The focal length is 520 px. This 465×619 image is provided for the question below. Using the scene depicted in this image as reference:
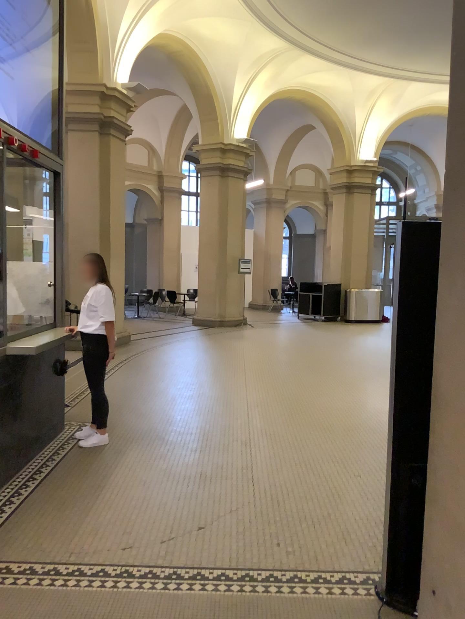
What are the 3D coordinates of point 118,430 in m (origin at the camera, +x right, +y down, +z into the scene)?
(-1.06, 1.14, 4.78)

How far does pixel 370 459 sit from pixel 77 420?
8.76 ft

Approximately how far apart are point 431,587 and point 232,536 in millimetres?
1486

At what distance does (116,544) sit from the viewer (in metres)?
2.91

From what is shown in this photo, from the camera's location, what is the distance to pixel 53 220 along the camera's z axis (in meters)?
4.61

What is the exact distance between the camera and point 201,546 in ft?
9.59

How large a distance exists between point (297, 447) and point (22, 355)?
239cm

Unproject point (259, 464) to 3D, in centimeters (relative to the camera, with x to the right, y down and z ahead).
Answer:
(21, 125, 412)

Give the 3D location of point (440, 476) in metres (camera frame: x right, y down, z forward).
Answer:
(0.68, 0.55, 1.68)

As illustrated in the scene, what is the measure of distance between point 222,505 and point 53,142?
330cm

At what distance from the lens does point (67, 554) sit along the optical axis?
9.18 feet

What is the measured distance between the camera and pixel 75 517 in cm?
320

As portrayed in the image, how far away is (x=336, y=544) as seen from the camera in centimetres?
299

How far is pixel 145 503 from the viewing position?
3.43 metres

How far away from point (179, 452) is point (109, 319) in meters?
1.27

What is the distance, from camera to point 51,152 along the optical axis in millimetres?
4434

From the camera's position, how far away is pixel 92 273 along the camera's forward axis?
4.36 m

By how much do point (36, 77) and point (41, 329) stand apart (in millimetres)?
2055
